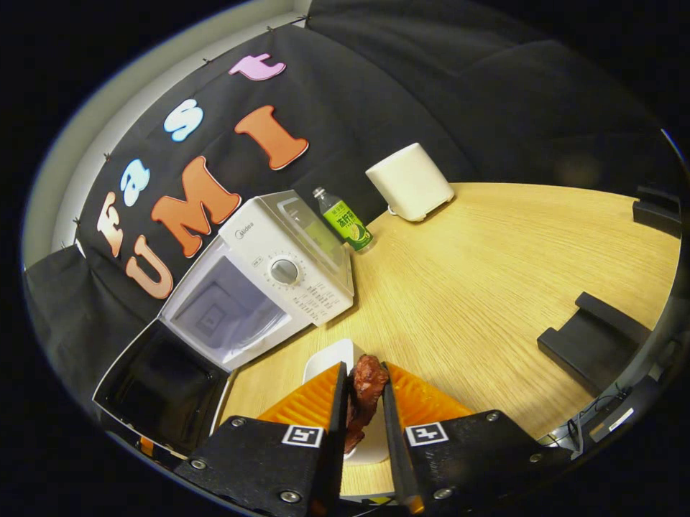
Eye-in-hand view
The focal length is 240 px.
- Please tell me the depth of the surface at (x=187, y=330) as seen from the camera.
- ~38.6cm
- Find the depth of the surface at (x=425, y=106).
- ~60.1cm
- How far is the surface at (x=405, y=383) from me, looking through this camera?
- ~10.1cm
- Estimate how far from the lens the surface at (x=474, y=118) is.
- ~50.6cm
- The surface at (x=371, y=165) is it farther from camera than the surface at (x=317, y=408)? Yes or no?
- yes
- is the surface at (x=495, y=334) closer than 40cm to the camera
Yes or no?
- yes
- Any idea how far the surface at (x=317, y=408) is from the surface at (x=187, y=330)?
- ~46.4cm
